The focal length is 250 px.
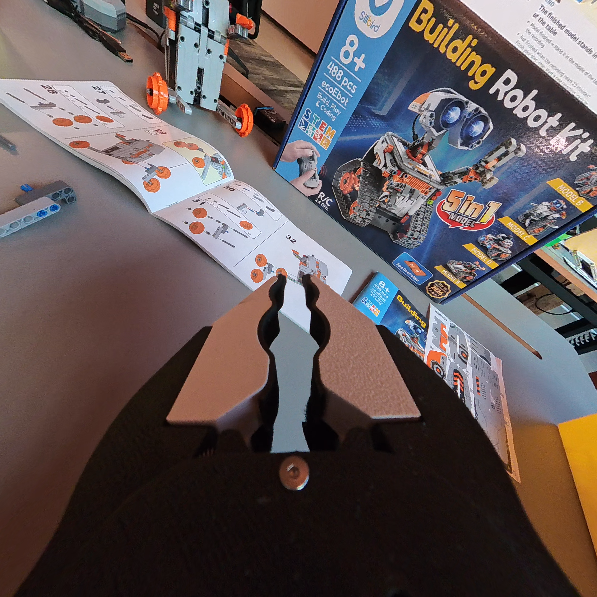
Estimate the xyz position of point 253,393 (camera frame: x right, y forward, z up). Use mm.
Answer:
(-12, 70, -27)

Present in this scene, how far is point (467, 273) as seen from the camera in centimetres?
32.7

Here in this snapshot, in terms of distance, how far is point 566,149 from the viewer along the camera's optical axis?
229mm

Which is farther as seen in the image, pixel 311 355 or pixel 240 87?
pixel 240 87

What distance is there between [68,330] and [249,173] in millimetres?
273

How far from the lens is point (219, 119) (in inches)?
14.92

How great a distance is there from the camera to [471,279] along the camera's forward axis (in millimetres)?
328

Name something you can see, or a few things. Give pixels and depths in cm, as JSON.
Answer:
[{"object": "large blue printed cardboard box", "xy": [452, 145], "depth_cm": 26.2}, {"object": "open white instruction booklet", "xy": [181, 181], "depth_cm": 24.3}, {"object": "grey table", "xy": [80, 307], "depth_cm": 15.4}]

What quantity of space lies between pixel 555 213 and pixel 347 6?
11.45 inches

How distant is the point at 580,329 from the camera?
179.0cm

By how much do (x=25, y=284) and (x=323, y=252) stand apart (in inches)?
10.06

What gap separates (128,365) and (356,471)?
5.93 inches

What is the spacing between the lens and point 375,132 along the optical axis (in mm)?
287

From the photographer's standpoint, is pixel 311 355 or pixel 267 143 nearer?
pixel 311 355

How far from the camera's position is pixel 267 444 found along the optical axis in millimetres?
160

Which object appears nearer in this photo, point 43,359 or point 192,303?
point 43,359

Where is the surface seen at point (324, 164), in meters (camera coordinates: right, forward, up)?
(0.034, 0.331, 0.177)

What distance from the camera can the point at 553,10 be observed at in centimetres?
27.7
